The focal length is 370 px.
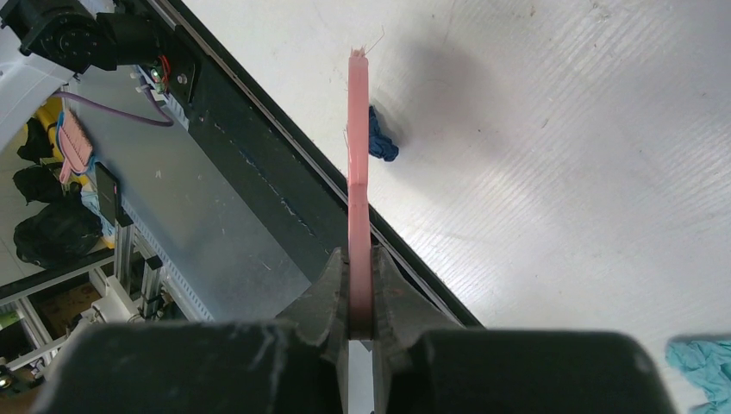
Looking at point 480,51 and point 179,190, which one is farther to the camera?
point 179,190

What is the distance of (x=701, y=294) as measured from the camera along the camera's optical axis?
0.24 m

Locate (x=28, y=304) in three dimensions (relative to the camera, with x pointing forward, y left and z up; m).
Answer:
(2.196, 2.012, -0.558)

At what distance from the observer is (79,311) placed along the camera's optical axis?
237.4 cm

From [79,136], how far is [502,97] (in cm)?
90.6

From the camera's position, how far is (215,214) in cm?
58.5

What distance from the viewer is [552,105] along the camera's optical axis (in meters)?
0.25

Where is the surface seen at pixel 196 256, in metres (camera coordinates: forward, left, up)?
(0.678, 0.309, -0.085)

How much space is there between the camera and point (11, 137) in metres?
0.46

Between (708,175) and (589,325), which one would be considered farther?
(589,325)

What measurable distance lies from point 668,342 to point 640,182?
0.12 meters

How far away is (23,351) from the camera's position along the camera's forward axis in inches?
86.34

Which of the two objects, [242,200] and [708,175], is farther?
[242,200]

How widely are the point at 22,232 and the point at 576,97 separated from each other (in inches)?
113.90

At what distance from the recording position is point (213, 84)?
477 millimetres

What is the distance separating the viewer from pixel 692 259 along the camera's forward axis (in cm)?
23.6

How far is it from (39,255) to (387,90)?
270.7 centimetres
